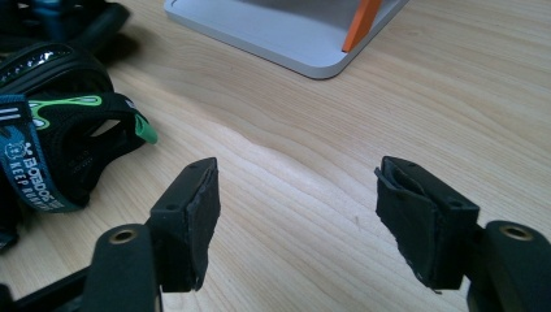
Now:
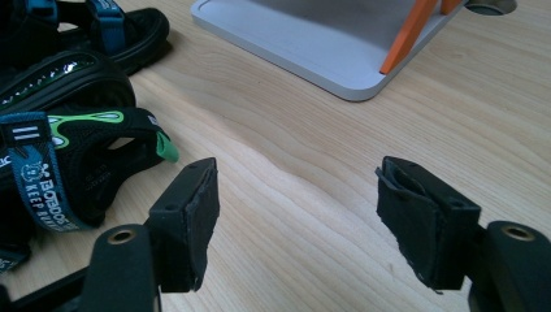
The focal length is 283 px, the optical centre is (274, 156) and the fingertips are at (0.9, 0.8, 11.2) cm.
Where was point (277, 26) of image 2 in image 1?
[246, 16]
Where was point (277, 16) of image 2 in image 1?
[246, 7]
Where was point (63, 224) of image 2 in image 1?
[48, 201]
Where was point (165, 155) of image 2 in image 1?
[144, 135]
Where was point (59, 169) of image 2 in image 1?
[41, 148]
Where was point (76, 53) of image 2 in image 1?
[51, 44]
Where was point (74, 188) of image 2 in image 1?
[57, 166]
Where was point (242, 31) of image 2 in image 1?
[214, 23]
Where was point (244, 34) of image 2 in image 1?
[216, 25]
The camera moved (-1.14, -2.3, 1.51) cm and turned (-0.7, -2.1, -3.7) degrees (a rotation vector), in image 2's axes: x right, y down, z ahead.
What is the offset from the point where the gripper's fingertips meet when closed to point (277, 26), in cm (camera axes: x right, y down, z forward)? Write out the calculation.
In image 1: (246, 16)
Lens distortion: small
With the camera's turn undone = (246, 16) rotated by (0.7, 2.1, 3.7) degrees = (266, 11)
Disparity in y = 11 - 26 = -15 px
Pixels from centre = 11 - 156 = -145 px
Depth = (focal length · move down - pixels from centre · move ahead) / disparity = (283 · (-2.3) - (-145) · 1.51) / (-15) = (-650.9 - (-218.95)) / (-15) = -431.95 / (-15) = 28.8 cm
Right of the camera = (x - centre x) · depth / focal length = (277 - 274) · 28.8 / 283 = 0.3 cm
Down from the camera = (y - centre y) · depth / focal length = (26 - 156) · 28.8 / 283 = -13.2 cm
From the fingertips = (right, down, depth) - fingertips = (0.3, -13.2, 28.8) - (0.9, 0.8, 11.2) = (-0.6, -14.0, 17.6) cm
Between the fingers? no
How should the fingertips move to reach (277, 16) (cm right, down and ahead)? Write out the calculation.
In image 1: (246, 7)
Lens distortion: small
With the camera's turn undone = (246, 7) rotated by (0.7, 2.1, 3.7) degrees = (266, 2)
Disparity in y = 2 - 16 = -14 px
Pixels from centre = 2 - 156 = -154 px
Depth = (focal length · move down - pixels from centre · move ahead) / disparity = (283 · (-2.3) - (-154) · 1.51) / (-14) = (-650.9 - (-232.54)) / (-14) = -418.36 / (-14) = 29.9 cm
Right of the camera ≈ 0.3 cm
Down from the camera ≈ -15.0 cm
From the fingertips = (right, down, depth) - fingertips = (0.3, -15.0, 29.9) - (0.9, 0.8, 11.2) = (-0.6, -15.8, 18.7) cm
Between the fingers? no
